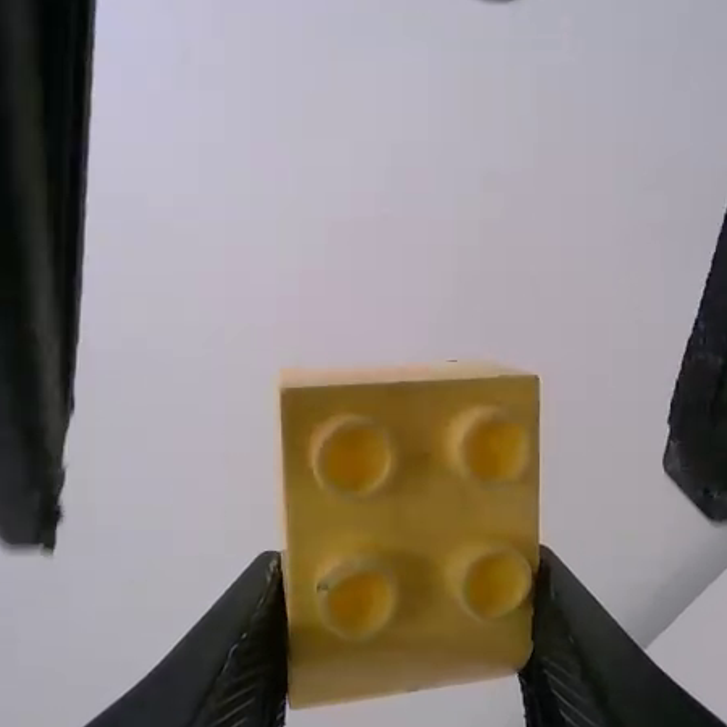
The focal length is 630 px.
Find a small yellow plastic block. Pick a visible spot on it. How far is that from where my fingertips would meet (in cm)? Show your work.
Where the fingertips would meet: at (396, 584), depth ≈ 9.5 cm
Small yellow plastic block: at (409, 462), depth ≈ 7.3 cm
Forward = object depth - fingertip depth = 7.3 - 9.5 = -2.2 cm
Right of the fingertips ≈ 0.1 cm
Down from the fingertips ≈ -2.2 cm
Straight-line distance = √(forward² + right² + down²) = √((-2.2)² + 0.1² + (-2.2)²) = 3.1 cm
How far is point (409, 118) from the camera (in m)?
0.419
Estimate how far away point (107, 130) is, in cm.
42.6
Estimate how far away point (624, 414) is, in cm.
44.8
